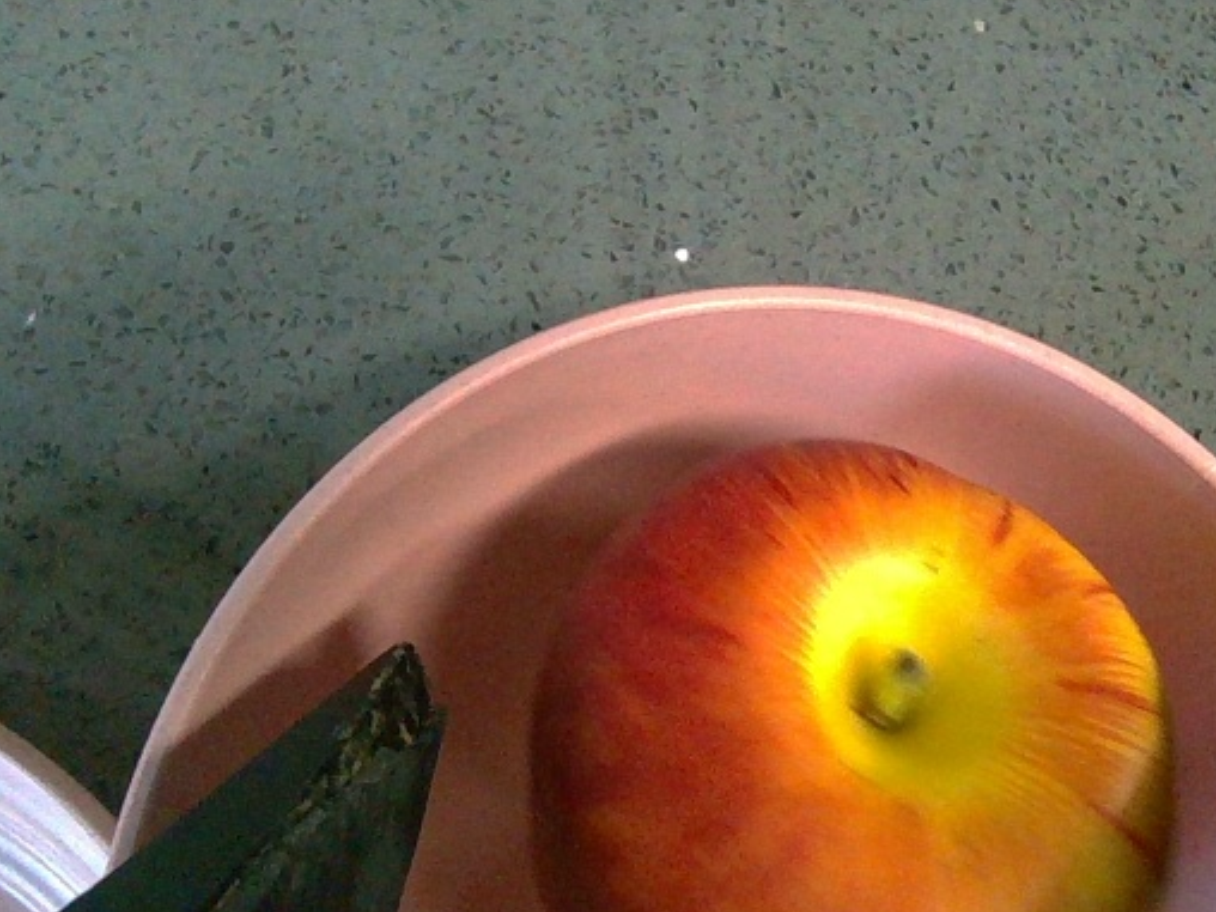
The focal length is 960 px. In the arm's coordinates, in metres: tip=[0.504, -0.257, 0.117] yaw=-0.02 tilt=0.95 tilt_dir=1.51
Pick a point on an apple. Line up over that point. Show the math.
Apple: at (858, 733)
Going straight down, the gripper lands at: (808, 657)
Gap right in the image ≈ 0.002 m
Gap up in the image ≈ -0.009 m
Image right, in the arm's axes = (cos(yaw), sin(yaw)) = (cos(-0.02), sin(-0.02)) = (1.000, -0.020)
Image up, in the arm's axes = (-sin(yaw), cos(yaw)) = (0.020, 1.000)
Move = gap right * image right + gap up * image up = 0.002 * (1.000, -0.020) + (-0.009) * (0.020, 1.000) = (0.002, -0.009) m
Target = tip + move = (0.504, -0.257) + (0.002, -0.009) = (0.506, -0.266) m
Length of the move = sqrt(0.002^2 + (-0.009)^2) = 0.009 m
Lined up before the move (within 0.02 m)? 0.009 < 0.02, so yes
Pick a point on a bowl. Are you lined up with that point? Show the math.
Bowl: at (561, 432)
Going straight down, the gripper lands at: (808, 657)
Gap right in the image ≈ -0.029 m
Gap up in the image ≈ 0.028 m
Image right, in the arm's axes = (cos(yaw), sin(yaw)) = (cos(-0.02), sin(-0.02)) = (1.000, -0.020)
Image up, in the arm's axes = (-sin(yaw), cos(yaw)) = (0.020, 1.000)
Move = gap right * image right + gap up * image up = -0.029 * (1.000, -0.020) + 0.028 * (0.020, 1.000) = (-0.028, 0.029) m
Target = tip + move = (0.504, -0.257) + (-0.028, 0.029) = (0.476, -0.228) m
Length of the move = sqrt((-0.028)^2 + 0.029^2) = 0.040 m
Lined up (within 0.02 m)? 0.040 >= 0.02, so no
